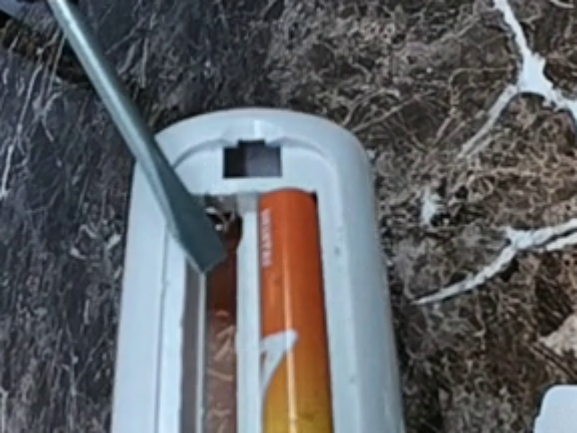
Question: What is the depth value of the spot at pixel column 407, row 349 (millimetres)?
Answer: Its depth is about 254mm.

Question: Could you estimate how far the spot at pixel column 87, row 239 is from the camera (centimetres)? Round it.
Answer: 44cm, roughly.

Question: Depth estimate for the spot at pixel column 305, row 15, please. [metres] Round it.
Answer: 0.37m or so.

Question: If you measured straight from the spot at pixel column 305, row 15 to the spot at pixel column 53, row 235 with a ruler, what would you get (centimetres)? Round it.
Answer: I get 24cm.

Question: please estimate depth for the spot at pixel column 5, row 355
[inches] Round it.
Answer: That's 18in.

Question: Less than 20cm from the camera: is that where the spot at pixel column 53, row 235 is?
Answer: No

